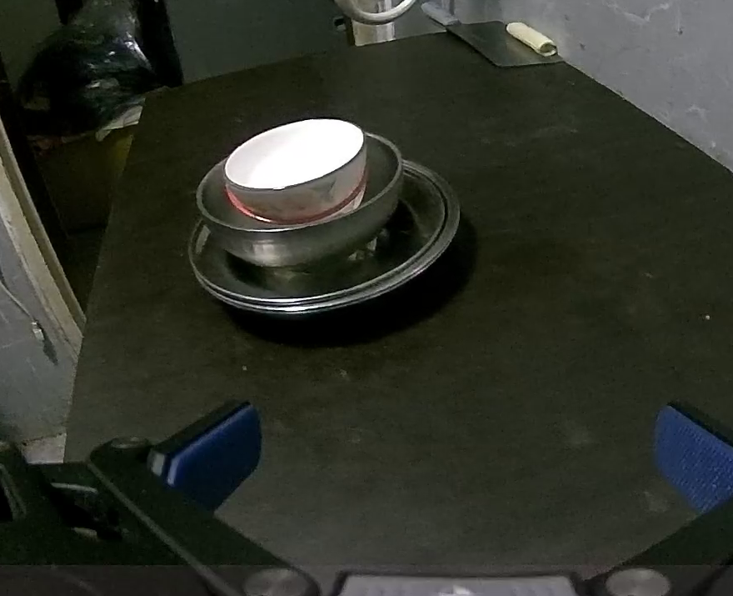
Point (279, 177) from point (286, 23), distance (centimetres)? 110.4 cm
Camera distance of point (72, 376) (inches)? 49.6 in
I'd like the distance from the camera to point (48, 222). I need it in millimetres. 1172 mm
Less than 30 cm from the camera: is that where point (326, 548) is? Yes
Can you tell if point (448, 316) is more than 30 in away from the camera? No
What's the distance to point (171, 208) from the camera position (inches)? 19.2 in
